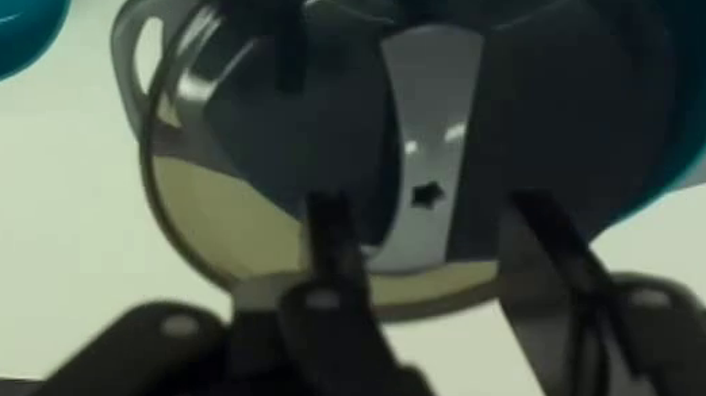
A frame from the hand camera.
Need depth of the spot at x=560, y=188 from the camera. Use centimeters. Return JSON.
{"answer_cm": 21.0}
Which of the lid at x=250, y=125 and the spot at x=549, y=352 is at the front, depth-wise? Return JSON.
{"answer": "spot at x=549, y=352"}
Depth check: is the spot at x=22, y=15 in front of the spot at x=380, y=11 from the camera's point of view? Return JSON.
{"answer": false}
